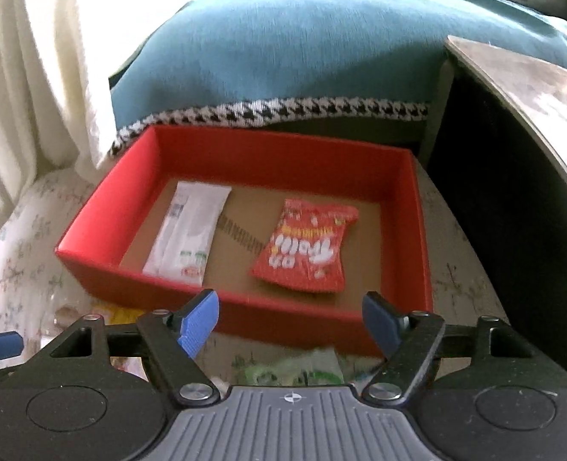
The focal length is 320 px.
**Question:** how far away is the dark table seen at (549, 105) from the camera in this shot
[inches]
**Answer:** That's 7.4 in.

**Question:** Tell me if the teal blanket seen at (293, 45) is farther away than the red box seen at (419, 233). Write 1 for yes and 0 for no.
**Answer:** 1

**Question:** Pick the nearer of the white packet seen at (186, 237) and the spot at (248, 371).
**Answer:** The nearer one is the spot at (248, 371).

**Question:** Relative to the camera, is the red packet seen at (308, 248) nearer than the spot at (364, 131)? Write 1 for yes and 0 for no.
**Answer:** 1

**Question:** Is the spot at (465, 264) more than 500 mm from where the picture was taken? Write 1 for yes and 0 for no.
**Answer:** 0

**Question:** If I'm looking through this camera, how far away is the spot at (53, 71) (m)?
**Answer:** 0.231 m, roughly.

